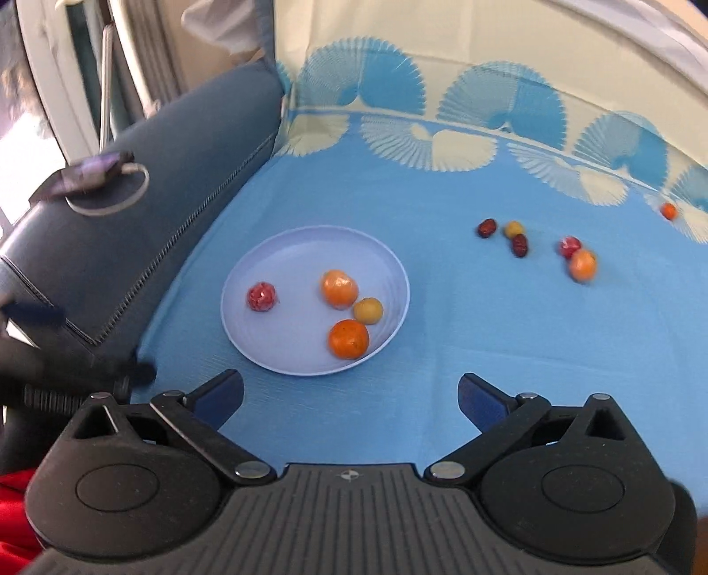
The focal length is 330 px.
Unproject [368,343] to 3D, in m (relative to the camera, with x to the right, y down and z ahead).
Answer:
(0.016, 0.044, 0.311)

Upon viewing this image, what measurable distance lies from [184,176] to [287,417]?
33.8cm

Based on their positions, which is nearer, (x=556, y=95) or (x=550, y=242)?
(x=550, y=242)

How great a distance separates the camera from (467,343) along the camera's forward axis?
1.053 ft

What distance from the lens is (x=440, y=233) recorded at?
42.9 centimetres

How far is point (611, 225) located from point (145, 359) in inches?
27.45

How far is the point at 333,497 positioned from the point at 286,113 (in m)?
0.71

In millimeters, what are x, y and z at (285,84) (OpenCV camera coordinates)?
(-139, -444, 578)

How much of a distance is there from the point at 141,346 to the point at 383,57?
635 mm

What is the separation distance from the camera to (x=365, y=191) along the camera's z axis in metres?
0.50

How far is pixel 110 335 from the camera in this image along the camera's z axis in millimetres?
282

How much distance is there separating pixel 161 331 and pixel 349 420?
231mm

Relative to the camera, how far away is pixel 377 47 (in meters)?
0.51

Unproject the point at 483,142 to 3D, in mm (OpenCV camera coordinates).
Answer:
(260, -307, 567)

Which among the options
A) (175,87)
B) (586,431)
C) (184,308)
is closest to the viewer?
(586,431)

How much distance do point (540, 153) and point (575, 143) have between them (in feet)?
0.30

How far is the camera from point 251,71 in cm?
55.5

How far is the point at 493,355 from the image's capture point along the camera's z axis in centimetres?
30.9

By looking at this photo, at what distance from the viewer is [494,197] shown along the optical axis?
0.47 metres

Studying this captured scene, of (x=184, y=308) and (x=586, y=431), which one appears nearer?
(x=586, y=431)

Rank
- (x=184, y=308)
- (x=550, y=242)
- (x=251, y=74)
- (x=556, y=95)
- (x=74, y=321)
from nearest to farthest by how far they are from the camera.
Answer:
(x=74, y=321) → (x=184, y=308) → (x=550, y=242) → (x=556, y=95) → (x=251, y=74)

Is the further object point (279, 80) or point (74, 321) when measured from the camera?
point (279, 80)

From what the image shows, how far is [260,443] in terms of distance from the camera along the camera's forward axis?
0.876 ft
